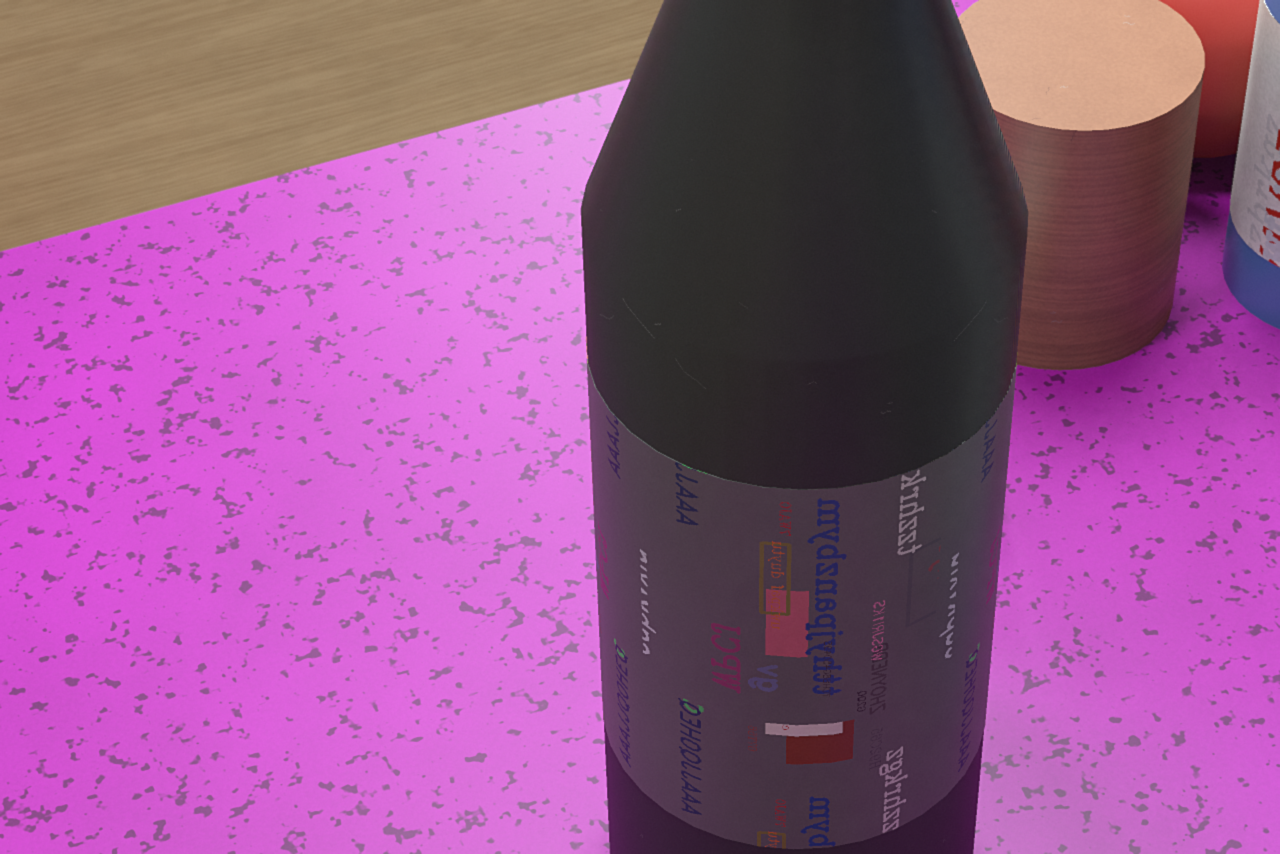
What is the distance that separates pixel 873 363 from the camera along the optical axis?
37.8cm

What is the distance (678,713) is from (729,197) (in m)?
0.09

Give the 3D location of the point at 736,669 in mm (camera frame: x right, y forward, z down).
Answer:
(14, 418, 34)

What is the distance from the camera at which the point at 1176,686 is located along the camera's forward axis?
518mm

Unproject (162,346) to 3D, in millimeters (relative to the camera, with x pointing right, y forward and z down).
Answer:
(-95, 589, -16)

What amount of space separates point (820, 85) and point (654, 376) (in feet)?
0.16

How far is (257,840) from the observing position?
1.631ft

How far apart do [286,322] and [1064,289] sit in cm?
15.5

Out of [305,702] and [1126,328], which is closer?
[305,702]

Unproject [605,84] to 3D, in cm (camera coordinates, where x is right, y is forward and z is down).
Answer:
(-2.4, 209.2, -24.2)

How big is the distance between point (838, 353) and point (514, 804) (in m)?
0.15

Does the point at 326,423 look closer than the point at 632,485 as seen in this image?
No

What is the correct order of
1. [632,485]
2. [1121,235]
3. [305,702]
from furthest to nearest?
[1121,235], [305,702], [632,485]

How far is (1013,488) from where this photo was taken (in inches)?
21.84

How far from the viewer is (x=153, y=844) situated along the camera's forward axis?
19.57 inches

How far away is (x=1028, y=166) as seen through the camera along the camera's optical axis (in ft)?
1.79

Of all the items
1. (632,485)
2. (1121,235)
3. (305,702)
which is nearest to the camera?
(632,485)

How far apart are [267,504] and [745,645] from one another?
166 millimetres

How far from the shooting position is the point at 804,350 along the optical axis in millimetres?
375

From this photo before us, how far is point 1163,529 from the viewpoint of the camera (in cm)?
54.6

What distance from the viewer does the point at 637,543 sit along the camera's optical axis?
1.358 feet

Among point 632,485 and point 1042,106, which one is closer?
point 632,485

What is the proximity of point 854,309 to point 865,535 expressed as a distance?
0.04m
